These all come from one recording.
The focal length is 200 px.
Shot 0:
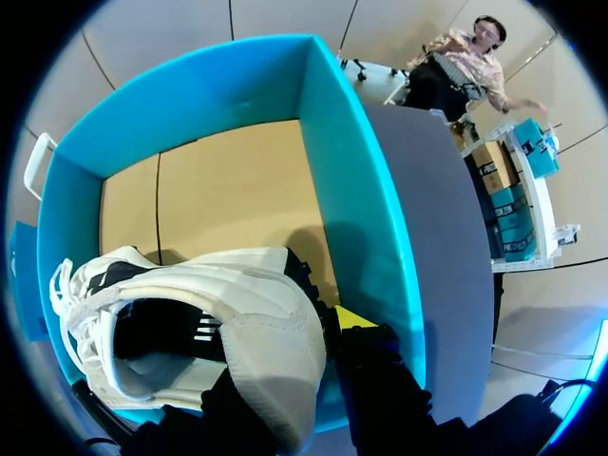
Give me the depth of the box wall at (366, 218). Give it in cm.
12.5

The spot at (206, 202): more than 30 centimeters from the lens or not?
No.

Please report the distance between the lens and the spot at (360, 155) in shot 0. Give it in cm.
11.2

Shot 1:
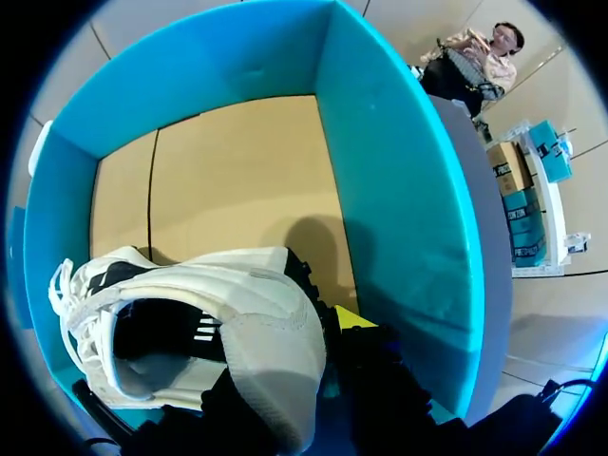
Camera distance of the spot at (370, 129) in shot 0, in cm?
10.4

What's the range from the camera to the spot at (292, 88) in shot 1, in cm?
18.9

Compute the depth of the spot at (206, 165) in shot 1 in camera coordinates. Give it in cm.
17.9

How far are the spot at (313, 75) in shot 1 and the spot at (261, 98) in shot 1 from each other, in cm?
6.7

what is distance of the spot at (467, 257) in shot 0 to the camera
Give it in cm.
27.0

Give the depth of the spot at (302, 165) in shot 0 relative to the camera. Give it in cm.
23.8

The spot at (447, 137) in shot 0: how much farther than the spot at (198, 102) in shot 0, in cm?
15.5

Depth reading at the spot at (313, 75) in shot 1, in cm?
17.3

